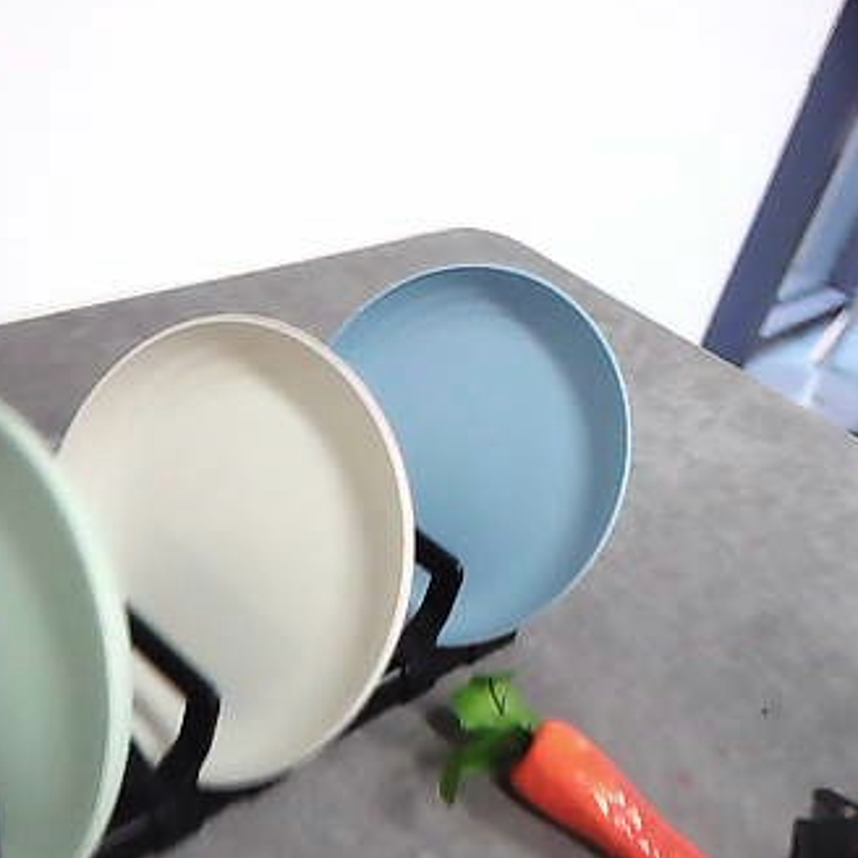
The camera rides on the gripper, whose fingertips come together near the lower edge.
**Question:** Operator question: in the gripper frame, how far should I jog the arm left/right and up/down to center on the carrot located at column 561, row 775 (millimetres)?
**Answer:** right 73mm, down 201mm

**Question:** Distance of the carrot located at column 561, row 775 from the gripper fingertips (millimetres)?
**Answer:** 431mm

